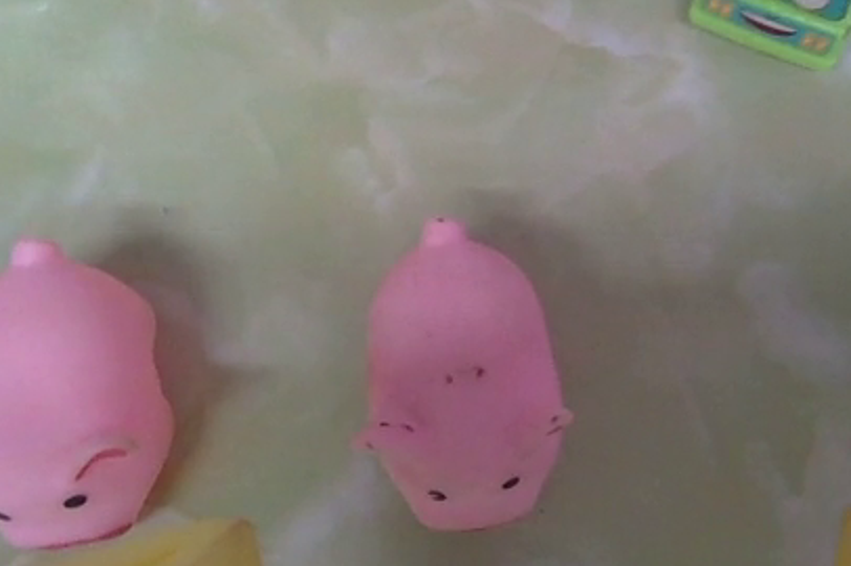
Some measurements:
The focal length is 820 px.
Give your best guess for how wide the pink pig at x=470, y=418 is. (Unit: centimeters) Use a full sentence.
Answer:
The span of the pink pig at x=470, y=418 from edge to edge is 3.0 centimeters.
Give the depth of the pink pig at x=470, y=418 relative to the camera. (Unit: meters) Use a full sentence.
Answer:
Along the camera's viewing axis, the pink pig at x=470, y=418 is 0.125 meters out.
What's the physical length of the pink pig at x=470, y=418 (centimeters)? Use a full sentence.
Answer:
In real life, the pink pig at x=470, y=418 is about 4.6 centimeters long.
